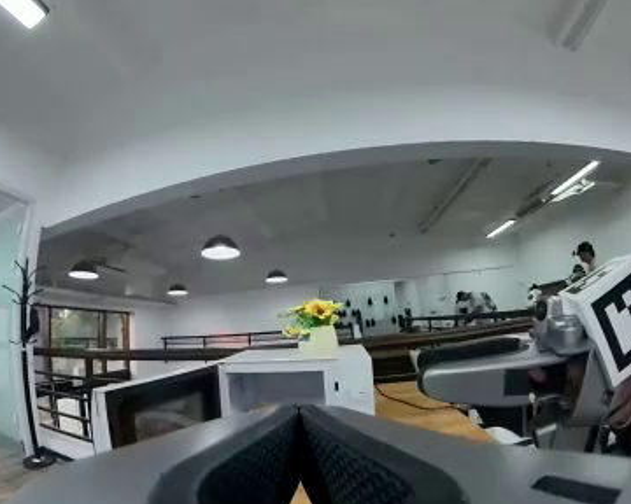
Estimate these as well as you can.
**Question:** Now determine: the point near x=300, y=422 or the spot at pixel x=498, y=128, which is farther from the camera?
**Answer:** The spot at pixel x=498, y=128, by depth.

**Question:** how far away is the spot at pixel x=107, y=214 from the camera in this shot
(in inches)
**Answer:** Maybe 73.9 inches.

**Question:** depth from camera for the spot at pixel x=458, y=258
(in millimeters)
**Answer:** Roughly 5873 millimeters.

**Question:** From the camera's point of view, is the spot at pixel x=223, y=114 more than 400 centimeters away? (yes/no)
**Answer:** No.

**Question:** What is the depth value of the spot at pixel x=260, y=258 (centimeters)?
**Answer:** About 631.2 centimeters.

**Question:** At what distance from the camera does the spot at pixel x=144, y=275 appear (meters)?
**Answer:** It's roughly 4.840 meters from the lens.

